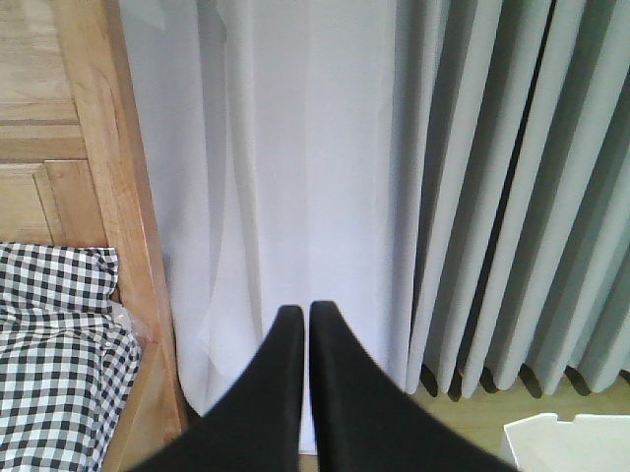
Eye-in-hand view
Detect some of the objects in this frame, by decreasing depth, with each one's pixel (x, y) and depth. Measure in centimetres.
1. white sheer curtain: [454, 176]; 94.9 cm
2. black white checkered cloth: [34, 278]; 74.1 cm
3. wooden bed frame: [73, 166]; 71.6 cm
4. white plastic bin: [541, 442]; 68.7 cm
5. black white checkered cloth: [66, 379]; 62.2 cm

